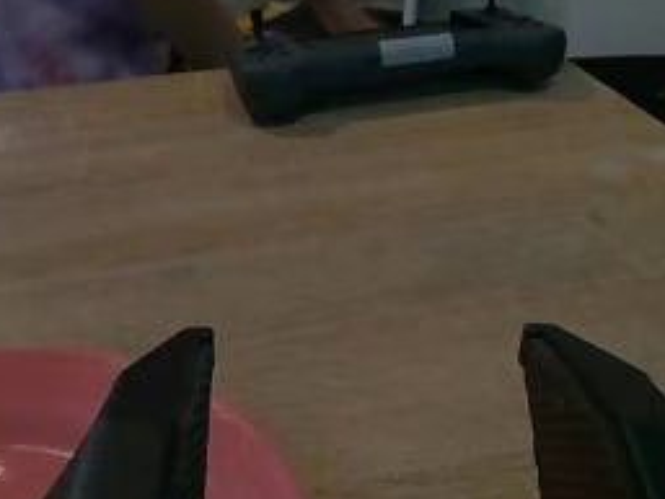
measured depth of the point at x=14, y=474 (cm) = 33.6
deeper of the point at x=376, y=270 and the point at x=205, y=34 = point at x=205, y=34
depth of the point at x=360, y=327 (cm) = 42.2
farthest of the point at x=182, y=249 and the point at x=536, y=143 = point at x=536, y=143
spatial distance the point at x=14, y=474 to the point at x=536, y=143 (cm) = 35.3
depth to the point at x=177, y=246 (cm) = 48.3
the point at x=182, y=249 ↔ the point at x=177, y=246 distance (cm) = 0.4
